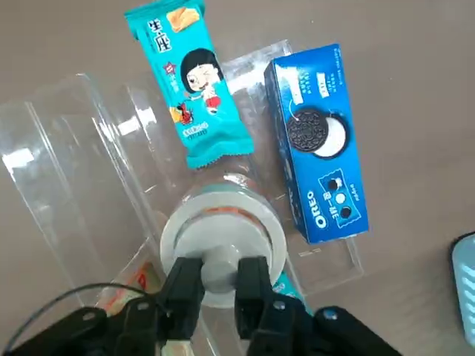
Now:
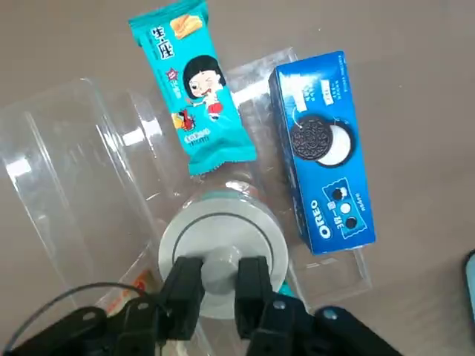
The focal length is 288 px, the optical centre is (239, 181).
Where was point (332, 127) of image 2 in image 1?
[327, 119]
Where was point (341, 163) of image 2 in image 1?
[337, 154]
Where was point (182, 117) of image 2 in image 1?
[181, 111]
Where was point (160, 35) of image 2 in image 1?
[157, 29]
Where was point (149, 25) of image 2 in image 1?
[146, 18]
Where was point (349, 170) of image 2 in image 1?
[344, 161]
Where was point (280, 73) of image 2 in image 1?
[277, 66]
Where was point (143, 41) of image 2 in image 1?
[140, 34]
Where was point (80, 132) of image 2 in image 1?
[77, 124]
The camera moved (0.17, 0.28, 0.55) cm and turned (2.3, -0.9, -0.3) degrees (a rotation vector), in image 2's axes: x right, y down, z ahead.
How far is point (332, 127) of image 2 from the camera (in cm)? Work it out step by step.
Match in image 1: (327, 119)
Lens distortion: small
Corrected for the turn = (327, 119) rotated by (-2.3, 0.9, 0.3) degrees = (332, 131)
Disparity in y = 131 - 127 = 4 px, too small to triangulate
Depth: about 25.2 cm
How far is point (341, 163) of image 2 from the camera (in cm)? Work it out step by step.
Match in image 1: (337, 154)
Lens distortion: small
Corrected for the turn = (337, 154) rotated by (-2.3, 0.9, 0.3) degrees = (342, 166)
Disparity in y = 166 - 163 = 3 px, too small to triangulate
Depth: about 25.6 cm
